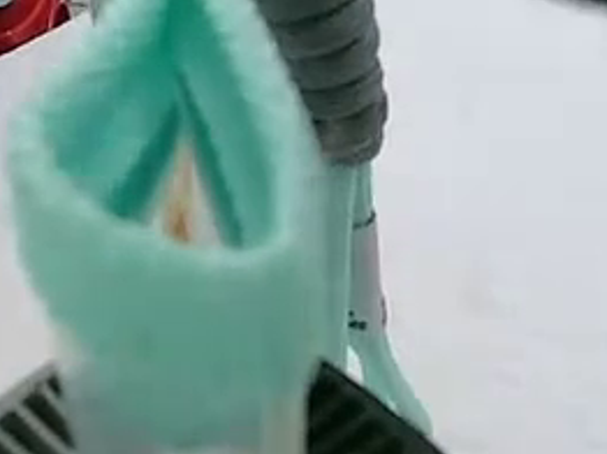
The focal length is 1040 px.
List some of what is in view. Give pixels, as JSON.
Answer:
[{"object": "teal pouch", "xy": [174, 207]}]

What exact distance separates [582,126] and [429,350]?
0.129 meters

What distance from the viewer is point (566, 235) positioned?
36.6 centimetres

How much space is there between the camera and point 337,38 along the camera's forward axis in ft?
0.449

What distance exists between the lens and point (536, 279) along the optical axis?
35.1 cm

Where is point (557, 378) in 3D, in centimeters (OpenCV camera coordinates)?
(7.5, 4.4, 32.1)

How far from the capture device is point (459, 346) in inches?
13.04

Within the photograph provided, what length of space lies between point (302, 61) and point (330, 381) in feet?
0.148

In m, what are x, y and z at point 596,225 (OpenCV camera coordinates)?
(0.100, -0.001, 0.368)

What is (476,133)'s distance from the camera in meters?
0.407

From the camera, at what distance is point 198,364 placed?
0.089 meters

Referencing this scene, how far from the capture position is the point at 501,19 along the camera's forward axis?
466 mm

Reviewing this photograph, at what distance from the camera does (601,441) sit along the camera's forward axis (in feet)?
1.004
